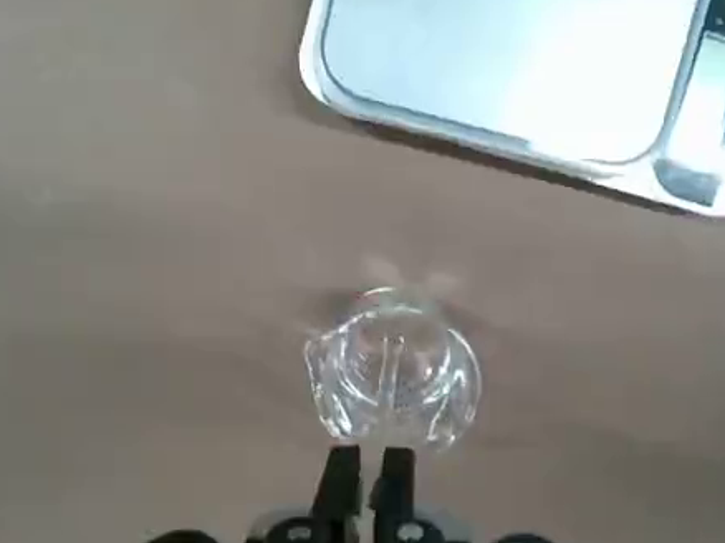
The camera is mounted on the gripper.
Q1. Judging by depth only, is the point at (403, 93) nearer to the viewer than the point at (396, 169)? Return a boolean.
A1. True

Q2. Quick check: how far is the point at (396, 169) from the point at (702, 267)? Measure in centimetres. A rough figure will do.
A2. Around 15 centimeters

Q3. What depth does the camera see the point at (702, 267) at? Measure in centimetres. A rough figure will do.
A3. Around 29 centimeters

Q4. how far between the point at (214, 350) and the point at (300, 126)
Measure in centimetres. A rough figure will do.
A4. Around 11 centimeters

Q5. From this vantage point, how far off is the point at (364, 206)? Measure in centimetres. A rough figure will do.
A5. Around 29 centimeters

